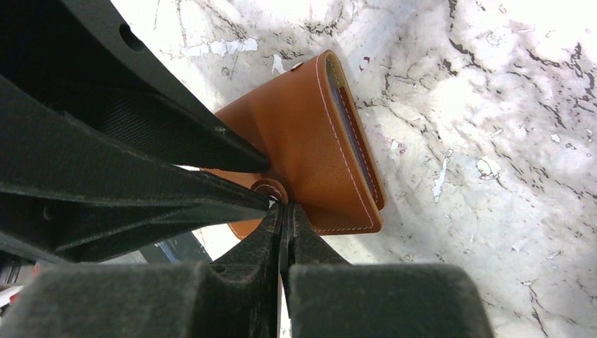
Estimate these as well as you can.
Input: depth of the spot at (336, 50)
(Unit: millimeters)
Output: 127 millimeters.
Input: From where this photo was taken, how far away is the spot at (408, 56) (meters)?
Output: 0.112 meters.
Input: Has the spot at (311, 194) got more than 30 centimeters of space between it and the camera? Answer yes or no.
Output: No.
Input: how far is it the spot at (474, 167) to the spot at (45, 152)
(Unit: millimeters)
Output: 128 millimeters.
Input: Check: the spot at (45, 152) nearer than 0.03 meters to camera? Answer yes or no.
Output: No.
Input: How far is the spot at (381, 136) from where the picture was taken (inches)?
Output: 5.1 inches.
